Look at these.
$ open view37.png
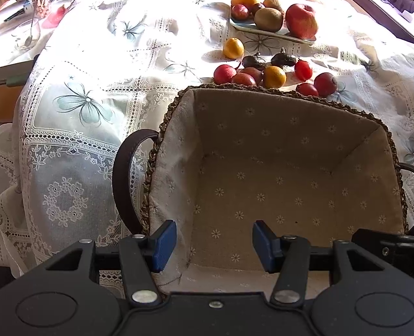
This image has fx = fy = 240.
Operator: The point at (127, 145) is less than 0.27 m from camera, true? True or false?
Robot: true
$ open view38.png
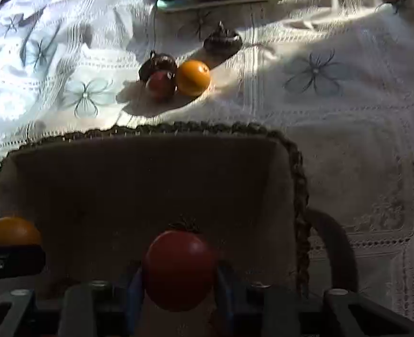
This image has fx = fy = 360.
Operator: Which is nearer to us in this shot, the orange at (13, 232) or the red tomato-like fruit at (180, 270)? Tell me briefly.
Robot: The red tomato-like fruit, by the look of it.
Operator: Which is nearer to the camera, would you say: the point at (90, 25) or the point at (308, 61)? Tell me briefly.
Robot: That's the point at (308, 61).
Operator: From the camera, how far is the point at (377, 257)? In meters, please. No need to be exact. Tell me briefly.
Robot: I'd say 0.24 m.
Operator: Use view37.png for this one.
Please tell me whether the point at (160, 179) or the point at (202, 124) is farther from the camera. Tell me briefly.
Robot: The point at (202, 124) is farther.
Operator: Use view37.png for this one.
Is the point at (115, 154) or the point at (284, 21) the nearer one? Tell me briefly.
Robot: the point at (115, 154)
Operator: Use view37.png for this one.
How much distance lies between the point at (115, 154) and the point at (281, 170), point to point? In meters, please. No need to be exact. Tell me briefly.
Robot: My estimate is 0.20 m.
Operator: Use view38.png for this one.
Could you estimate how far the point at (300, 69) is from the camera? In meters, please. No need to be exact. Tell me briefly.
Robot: I'd say 0.36 m.
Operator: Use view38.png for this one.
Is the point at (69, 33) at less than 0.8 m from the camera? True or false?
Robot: true
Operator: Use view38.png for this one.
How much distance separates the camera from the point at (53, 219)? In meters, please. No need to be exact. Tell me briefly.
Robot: About 0.30 m from the camera.
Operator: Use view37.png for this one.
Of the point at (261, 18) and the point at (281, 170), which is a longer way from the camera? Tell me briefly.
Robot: the point at (261, 18)
